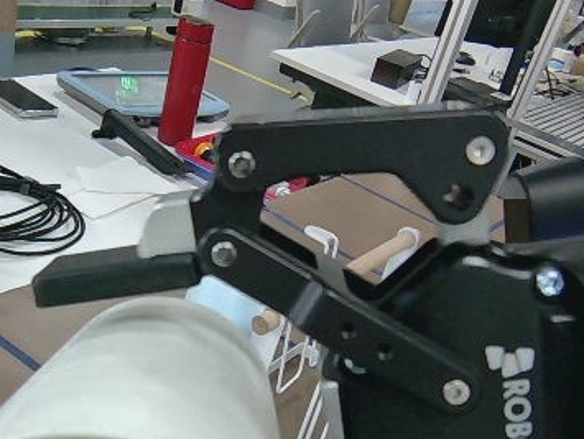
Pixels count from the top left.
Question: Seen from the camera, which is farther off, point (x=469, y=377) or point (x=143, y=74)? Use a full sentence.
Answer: Of point (x=469, y=377) and point (x=143, y=74), the more distant from the viewpoint is point (x=143, y=74).

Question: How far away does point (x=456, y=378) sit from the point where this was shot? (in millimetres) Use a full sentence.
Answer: The camera is separated from point (x=456, y=378) by 160 mm.

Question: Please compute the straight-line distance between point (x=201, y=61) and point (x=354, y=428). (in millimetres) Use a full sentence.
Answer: The distance of point (x=201, y=61) from point (x=354, y=428) is about 1205 mm.

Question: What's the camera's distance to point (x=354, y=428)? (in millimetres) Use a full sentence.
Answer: Relative to the camera, point (x=354, y=428) sits at a depth of 169 mm.

